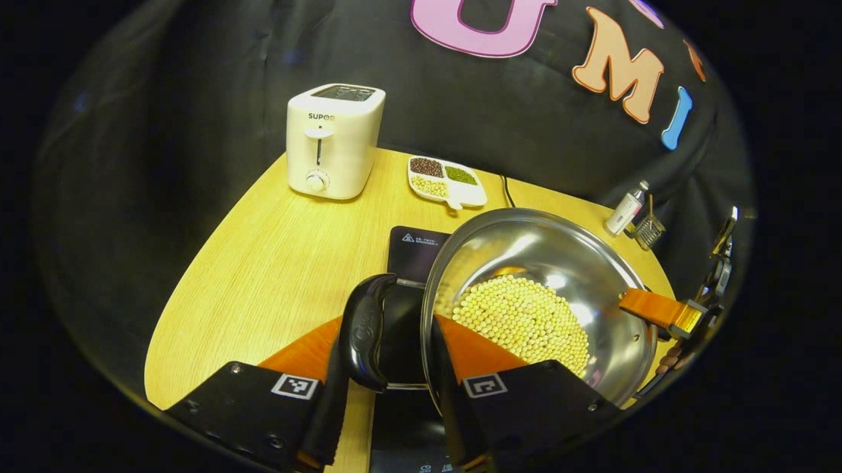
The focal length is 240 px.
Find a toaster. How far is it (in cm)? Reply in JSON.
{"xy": [335, 140], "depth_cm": 28.9}
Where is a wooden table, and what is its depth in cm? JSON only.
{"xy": [269, 275], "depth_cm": 22.3}
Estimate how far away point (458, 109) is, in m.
0.47
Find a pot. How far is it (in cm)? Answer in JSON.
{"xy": [550, 266], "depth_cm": 21.4}
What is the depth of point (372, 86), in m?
0.46
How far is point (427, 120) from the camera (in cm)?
50.5
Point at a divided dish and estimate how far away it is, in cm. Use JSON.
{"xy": [448, 182], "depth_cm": 45.7}
